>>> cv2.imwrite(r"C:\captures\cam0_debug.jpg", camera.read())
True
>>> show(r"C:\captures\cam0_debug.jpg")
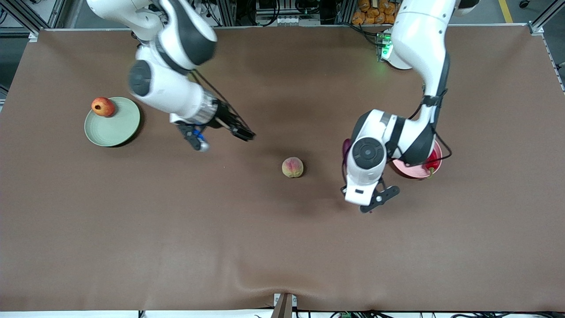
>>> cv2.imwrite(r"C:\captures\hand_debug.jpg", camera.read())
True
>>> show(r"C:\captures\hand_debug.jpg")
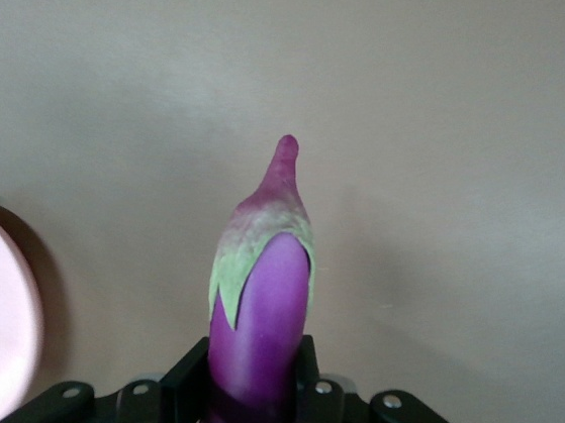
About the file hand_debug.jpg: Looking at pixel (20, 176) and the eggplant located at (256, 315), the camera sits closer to the eggplant located at (256, 315).
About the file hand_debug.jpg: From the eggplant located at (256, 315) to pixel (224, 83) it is 19 cm.
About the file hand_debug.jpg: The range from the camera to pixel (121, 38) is 27 cm.
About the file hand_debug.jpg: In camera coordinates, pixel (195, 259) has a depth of 27 cm.
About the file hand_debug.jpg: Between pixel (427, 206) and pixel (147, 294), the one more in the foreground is pixel (427, 206).
